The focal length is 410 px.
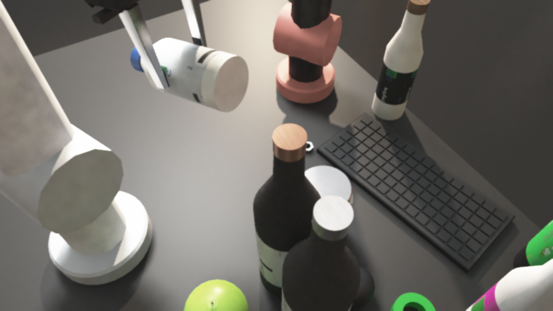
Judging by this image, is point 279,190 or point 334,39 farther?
point 334,39

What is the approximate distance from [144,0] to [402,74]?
1.919m

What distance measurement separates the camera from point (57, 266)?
56.5 cm

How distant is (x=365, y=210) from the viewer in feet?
2.138

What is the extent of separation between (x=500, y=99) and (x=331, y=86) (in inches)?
49.43

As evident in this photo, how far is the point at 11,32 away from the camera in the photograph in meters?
0.340

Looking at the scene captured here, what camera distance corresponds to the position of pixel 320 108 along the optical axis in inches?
31.18

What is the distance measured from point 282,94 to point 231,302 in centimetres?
43.5

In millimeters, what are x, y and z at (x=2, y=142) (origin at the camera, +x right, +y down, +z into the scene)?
(-253, -12, 378)

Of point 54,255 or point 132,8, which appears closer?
point 132,8

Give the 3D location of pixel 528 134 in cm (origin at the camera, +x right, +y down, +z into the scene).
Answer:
(99.1, -8.4, 160.7)

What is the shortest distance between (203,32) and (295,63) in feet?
1.176

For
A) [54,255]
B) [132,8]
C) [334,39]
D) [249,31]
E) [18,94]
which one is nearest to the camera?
[132,8]

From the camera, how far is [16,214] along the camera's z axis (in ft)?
2.141

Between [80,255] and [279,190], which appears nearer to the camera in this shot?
[279,190]

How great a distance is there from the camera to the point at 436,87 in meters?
1.772

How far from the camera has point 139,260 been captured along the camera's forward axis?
1.953 feet

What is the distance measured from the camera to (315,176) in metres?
0.540

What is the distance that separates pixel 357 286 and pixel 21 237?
0.527 metres

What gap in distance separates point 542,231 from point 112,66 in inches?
32.62

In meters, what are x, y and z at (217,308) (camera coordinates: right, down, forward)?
(-0.070, 0.182, 0.486)

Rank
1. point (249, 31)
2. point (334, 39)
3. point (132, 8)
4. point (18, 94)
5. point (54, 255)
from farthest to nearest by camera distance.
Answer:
1. point (249, 31)
2. point (334, 39)
3. point (54, 255)
4. point (18, 94)
5. point (132, 8)

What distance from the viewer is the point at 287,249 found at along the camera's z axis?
444 millimetres
